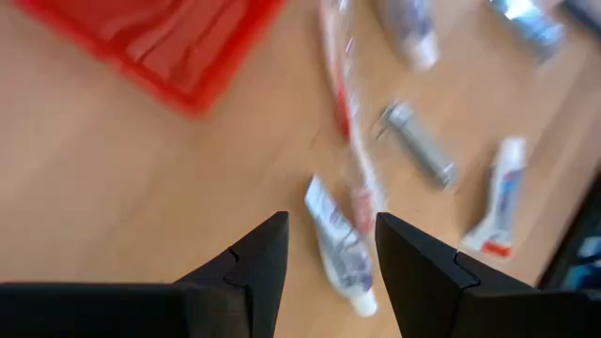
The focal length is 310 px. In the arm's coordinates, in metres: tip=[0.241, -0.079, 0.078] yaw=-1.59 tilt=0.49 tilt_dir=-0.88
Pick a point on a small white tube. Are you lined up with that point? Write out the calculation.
Small white tube: at (340, 255)
Spot straight below the gripper: (267, 197)
Offset right in the image ~ 0.046 m
Offset up in the image ~ -0.040 m
Image right, in the arm's axes = (cos(yaw), sin(yaw)) = (cos(-1.59), sin(-1.59)) = (-0.019, -1.000)
Image up, in the arm's axes = (-sin(yaw), cos(yaw)) = (1.000, -0.019)
Move = offset right * image right + offset up * image up = 0.046 * (-0.019, -1.000) + (-0.040) * (1.000, -0.019) = (-0.041, -0.045) m
New position = tip + move = (0.241, -0.079) + (-0.041, -0.045) = (0.200, -0.124) m
Length of the move = sqrt((-0.041)**2 + (-0.045)**2) = 0.061 m
Lined up (within 0.02 m)? 0.061 >= 0.02, so no
